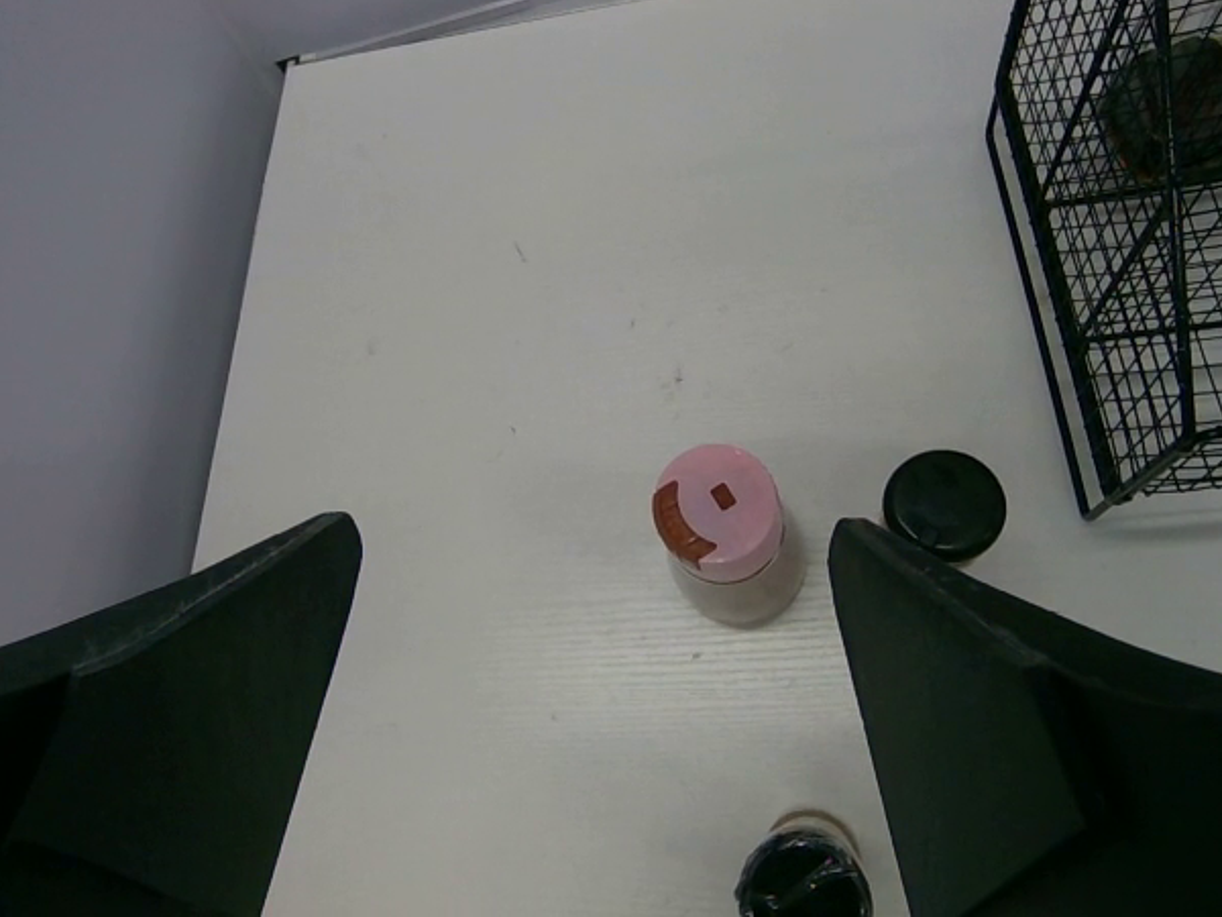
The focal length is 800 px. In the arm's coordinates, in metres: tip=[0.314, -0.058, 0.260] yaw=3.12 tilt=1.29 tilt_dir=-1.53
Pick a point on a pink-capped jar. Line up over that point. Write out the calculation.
Pink-capped jar: pixel (719, 520)
Going straight down, the gripper lands at: (721, 680)
Offset right in the picture ≈ 0.012 m
Offset up in the picture ≈ 0.044 m
Picture right, in the arm's axes = (cos(yaw), sin(yaw)) = (cos(3.12), sin(3.12)) = (-1.000, 0.022)
Picture up, in the arm's axes = (-sin(yaw), cos(yaw)) = (-0.022, -1.000)
Move = offset right × picture right + offset up × picture up = 0.012 × (-1.000, 0.022) + 0.044 × (-0.022, -1.000) = (-0.013, -0.044) m
New position = tip + move = (0.314, -0.058) + (-0.013, -0.044) = (0.301, -0.102) m
Distance to move = √((-0.013)² + (-0.044)²) = 0.046 m
Lined up already (within 0.02 m)? 0.046 ≥ 0.02, so no
